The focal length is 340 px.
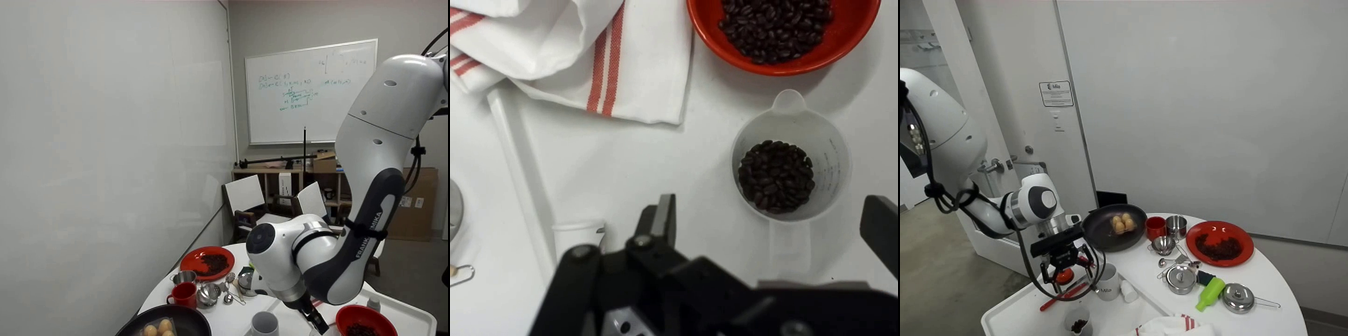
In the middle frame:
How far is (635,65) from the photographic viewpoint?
34.7cm

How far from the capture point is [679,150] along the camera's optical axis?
34.1 cm

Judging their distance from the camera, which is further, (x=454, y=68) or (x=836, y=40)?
(x=454, y=68)

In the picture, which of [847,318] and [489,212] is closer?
[847,318]

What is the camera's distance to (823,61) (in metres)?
0.28

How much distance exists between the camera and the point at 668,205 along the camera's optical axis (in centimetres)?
14.2

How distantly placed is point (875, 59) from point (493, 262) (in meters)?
0.43

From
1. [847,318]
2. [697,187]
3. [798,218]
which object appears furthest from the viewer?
[697,187]

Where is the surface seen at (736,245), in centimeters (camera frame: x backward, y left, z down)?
(-31.6, -5.8, 7.3)

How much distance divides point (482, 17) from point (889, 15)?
0.39 metres

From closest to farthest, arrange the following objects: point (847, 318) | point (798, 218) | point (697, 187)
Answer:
point (847, 318) < point (798, 218) < point (697, 187)

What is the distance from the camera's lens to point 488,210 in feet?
1.21

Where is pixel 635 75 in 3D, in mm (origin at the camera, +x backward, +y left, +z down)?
(-347, 38, -93)

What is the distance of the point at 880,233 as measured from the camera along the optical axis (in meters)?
0.14

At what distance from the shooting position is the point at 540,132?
0.37m

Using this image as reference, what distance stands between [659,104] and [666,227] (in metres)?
0.23

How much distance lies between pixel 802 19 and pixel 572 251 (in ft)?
1.04

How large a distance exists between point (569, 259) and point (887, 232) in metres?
0.12

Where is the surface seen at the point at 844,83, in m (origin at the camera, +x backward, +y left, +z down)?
(-0.319, -0.164, -0.082)

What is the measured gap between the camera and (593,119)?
363 millimetres

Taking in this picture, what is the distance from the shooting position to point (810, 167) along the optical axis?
296 mm

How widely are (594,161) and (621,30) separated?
13.4cm

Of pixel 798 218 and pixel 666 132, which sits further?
pixel 666 132
